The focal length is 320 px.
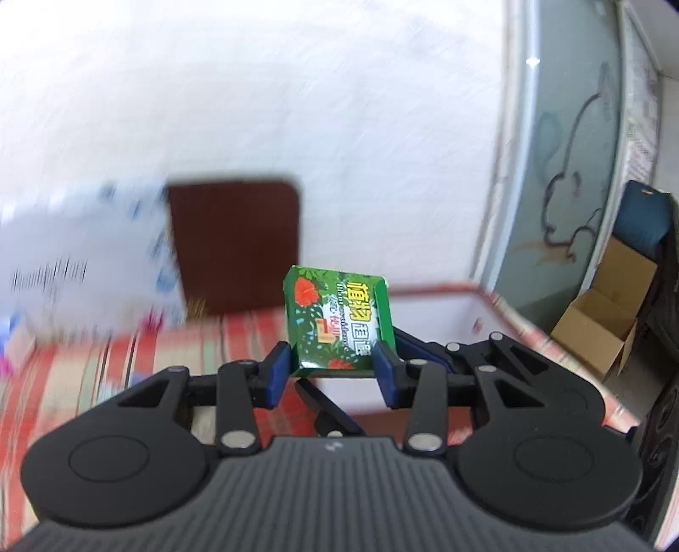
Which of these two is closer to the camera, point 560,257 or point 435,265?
point 435,265

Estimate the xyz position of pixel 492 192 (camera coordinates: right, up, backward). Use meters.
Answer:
(0.414, 0.206, -0.714)

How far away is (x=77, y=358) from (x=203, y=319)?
247 mm

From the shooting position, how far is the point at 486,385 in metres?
0.080

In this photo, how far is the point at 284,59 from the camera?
0.418 meters

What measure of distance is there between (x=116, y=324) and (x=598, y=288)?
6.304 feet

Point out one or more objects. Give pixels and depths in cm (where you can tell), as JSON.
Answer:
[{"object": "glass door", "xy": [564, 169]}, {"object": "dark brown panel", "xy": [233, 246], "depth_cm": 50.3}, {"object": "blurred white package", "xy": [84, 263], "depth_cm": 40.0}, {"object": "small green box", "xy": [340, 322], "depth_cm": 14.9}, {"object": "open cardboard carton", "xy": [602, 322]}]

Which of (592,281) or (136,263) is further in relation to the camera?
(592,281)

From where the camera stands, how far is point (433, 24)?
18.36 inches

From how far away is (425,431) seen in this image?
6.2 cm

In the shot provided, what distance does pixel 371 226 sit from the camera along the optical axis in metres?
0.626

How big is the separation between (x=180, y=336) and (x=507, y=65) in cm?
92.9

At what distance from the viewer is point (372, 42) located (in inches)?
17.76

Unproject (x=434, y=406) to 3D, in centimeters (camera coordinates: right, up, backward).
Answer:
(2.6, -3.4, -7.2)

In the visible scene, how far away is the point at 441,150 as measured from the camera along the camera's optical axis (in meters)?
0.611

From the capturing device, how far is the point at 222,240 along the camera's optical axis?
492 mm

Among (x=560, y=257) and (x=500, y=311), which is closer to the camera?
(x=500, y=311)

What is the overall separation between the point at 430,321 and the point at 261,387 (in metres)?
0.443
